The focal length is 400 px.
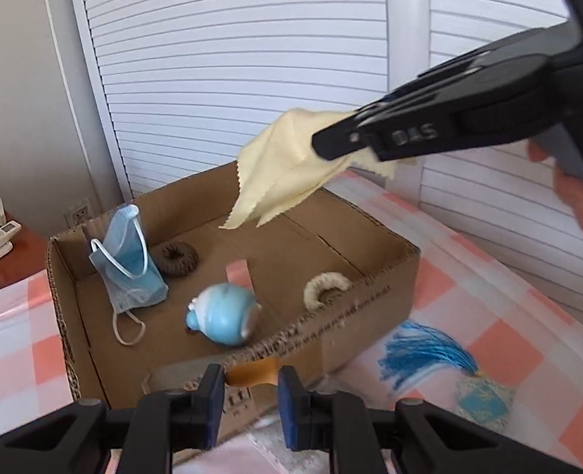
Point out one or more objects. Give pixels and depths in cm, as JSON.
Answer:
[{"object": "blue tassel", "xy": [425, 353], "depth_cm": 29.2}, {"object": "patterned sachet", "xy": [482, 399], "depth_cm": 23.7}, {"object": "grey pouch", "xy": [272, 454], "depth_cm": 22.6}, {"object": "round blue toy", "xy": [226, 313], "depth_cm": 27.0}, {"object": "pale yellow cloth", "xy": [282, 174], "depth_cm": 22.6}, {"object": "pink strip", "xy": [238, 271], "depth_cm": 35.5}]

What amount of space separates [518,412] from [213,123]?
0.654 metres

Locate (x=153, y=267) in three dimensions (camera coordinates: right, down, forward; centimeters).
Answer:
(-13.2, 2.8, 36.1)

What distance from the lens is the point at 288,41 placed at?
0.528 metres

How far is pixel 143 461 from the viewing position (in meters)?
0.060

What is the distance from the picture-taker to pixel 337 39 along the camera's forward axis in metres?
0.485

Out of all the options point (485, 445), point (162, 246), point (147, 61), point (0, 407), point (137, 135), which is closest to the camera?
point (485, 445)

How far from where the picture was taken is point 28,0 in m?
0.633

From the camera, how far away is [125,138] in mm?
886

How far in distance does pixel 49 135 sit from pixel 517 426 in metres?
1.026

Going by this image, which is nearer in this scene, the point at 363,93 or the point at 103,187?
the point at 363,93

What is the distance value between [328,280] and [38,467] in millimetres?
274

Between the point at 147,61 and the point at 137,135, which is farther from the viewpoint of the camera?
the point at 137,135

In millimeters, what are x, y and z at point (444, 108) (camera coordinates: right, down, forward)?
(50, -42, 117)

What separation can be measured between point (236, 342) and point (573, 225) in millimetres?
407

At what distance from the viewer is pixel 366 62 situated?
482 mm

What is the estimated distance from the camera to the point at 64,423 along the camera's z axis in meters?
0.072

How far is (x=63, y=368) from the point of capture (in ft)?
0.961
